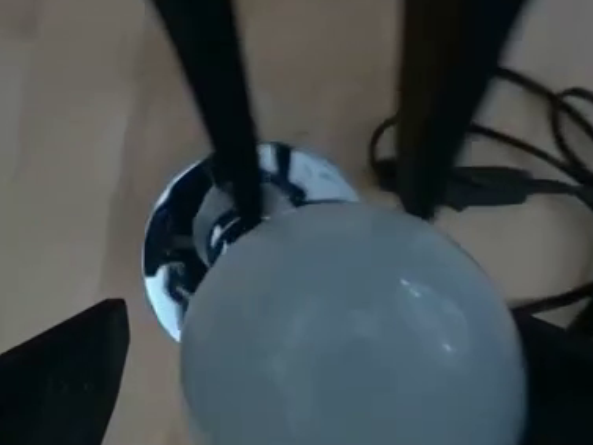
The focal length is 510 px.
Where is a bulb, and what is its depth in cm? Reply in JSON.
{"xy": [351, 373], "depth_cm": 7.4}
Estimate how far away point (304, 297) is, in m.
0.077
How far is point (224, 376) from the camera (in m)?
0.080
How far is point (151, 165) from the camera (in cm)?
22.3
